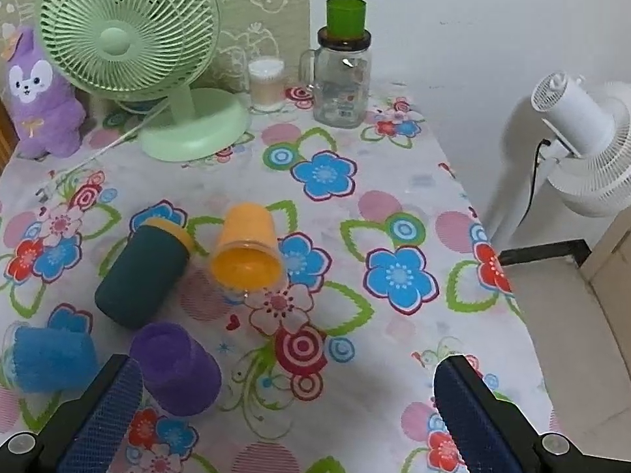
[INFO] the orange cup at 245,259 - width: 6.2 cm
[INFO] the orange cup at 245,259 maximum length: 8.9 cm
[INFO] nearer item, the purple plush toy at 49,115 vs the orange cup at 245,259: the orange cup
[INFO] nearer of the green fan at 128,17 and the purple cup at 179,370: the purple cup
